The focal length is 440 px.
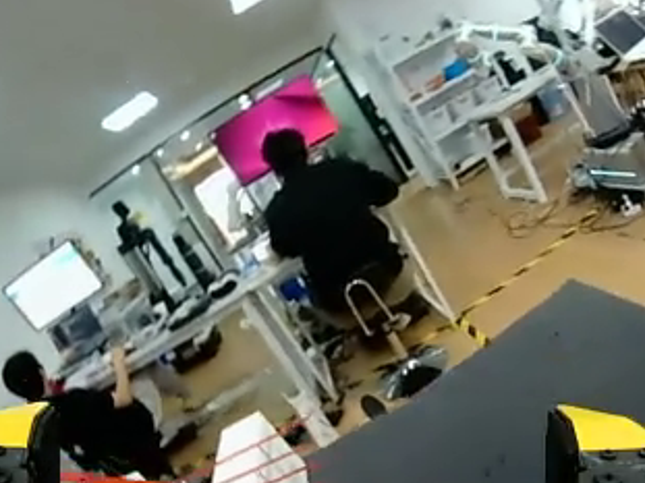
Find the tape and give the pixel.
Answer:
[104,479]

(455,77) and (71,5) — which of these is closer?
(71,5)

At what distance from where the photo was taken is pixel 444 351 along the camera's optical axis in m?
1.978

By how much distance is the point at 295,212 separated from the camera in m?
1.731

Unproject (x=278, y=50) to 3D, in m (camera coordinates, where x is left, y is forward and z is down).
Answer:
(0.570, 5.464, -2.558)

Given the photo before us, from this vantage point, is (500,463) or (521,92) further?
(521,92)

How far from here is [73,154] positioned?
4.466 metres

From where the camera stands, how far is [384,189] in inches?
71.01

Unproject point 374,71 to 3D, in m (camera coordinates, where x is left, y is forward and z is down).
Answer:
(-0.592, 4.605, -1.891)

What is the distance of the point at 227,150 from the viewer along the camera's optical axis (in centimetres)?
225.9

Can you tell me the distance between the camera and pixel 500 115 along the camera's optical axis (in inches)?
106.27

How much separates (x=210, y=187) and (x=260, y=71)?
1788 millimetres

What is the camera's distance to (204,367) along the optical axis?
3810 millimetres

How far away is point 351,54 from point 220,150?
308.8 cm

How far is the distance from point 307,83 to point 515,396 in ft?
6.568

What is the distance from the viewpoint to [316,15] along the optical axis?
4846mm

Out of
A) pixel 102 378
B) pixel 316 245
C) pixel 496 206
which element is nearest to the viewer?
pixel 316 245

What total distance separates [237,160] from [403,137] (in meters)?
3.160
